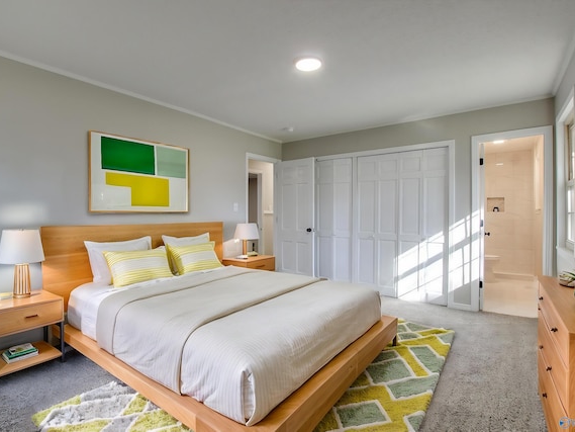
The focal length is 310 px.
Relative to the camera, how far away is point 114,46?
7.73ft

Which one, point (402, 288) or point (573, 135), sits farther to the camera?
point (402, 288)

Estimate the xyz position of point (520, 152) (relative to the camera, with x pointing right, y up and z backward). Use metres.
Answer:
(4.18, 1.14, -5.78)

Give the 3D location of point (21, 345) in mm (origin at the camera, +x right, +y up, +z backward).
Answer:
(-2142, -1042, -2453)

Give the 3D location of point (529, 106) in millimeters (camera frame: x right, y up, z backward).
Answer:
(2690, 1218, -3603)

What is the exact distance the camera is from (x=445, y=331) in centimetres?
319

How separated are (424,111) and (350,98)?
1.14 meters

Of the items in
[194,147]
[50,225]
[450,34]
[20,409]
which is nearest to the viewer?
[20,409]

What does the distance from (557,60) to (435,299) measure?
2874mm

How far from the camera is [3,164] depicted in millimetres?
2456

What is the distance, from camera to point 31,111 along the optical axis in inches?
103

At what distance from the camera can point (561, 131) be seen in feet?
10.5

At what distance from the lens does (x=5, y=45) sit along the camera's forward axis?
2.33 m

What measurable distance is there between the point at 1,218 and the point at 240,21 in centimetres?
240

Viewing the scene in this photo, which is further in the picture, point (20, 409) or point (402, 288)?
point (402, 288)

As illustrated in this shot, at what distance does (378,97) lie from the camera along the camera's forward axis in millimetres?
3489

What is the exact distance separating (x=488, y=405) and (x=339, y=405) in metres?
0.95

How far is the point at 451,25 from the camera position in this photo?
2.16 meters

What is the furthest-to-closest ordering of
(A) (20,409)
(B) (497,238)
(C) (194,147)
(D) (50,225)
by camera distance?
1. (B) (497,238)
2. (C) (194,147)
3. (D) (50,225)
4. (A) (20,409)

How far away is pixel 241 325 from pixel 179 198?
7.88 feet

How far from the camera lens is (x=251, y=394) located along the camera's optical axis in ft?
4.59

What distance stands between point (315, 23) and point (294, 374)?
217 cm

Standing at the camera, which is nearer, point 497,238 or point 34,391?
point 34,391
